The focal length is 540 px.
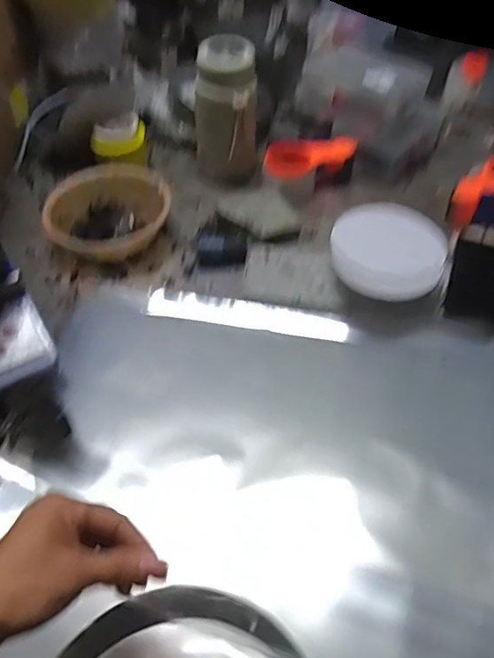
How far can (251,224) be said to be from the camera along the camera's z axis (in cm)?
81.7

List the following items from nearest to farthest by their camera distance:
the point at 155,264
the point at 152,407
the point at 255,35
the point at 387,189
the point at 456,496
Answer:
the point at 456,496 → the point at 152,407 → the point at 155,264 → the point at 387,189 → the point at 255,35

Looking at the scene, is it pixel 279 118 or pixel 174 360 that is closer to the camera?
pixel 174 360

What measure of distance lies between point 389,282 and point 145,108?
620 mm

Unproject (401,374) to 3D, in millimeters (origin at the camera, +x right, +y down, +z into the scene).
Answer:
(191, 57, 667)

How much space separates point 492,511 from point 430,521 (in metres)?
0.063

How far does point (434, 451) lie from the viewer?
59.9 cm

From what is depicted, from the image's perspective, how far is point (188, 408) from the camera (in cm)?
63.1

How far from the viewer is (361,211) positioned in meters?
0.734

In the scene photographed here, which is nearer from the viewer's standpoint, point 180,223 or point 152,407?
point 152,407

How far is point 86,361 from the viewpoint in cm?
66.7

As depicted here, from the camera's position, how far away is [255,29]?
3.416 ft

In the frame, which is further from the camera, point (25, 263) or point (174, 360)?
point (25, 263)

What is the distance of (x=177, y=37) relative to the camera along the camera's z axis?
3.834 ft

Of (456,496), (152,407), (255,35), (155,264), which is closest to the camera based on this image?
(456,496)

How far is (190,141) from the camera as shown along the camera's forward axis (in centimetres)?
99.0

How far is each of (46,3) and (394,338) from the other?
756 millimetres

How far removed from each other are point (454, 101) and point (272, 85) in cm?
38.3

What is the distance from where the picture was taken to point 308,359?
2.235ft

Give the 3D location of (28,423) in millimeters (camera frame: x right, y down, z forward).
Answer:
(-231, 100, 568)

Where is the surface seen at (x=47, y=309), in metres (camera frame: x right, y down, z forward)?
(-0.276, -0.027, 0.740)

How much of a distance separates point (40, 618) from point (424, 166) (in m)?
0.921

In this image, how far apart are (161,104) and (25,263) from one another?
425 millimetres
